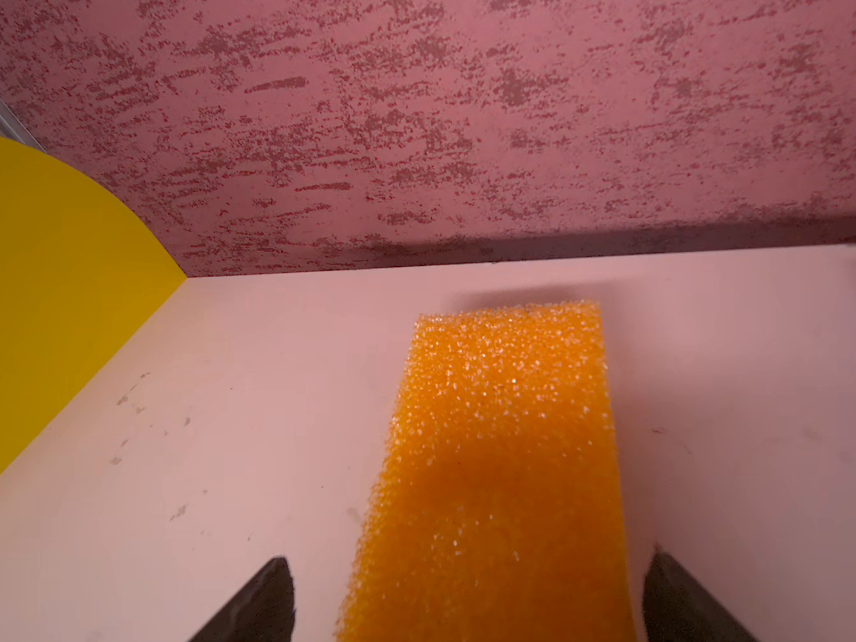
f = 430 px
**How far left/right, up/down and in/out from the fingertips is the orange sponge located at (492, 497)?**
right by 0.008 m, up by 0.001 m and forward by 0.024 m

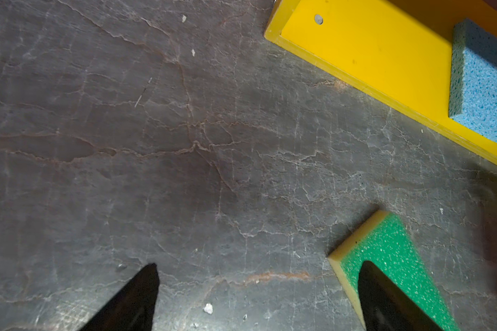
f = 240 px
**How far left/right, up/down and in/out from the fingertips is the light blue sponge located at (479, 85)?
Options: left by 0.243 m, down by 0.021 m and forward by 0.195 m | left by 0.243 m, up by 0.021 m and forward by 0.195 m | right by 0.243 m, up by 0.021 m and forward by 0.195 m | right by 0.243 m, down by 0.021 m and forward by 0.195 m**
right by 0.243 m, up by 0.021 m and forward by 0.195 m

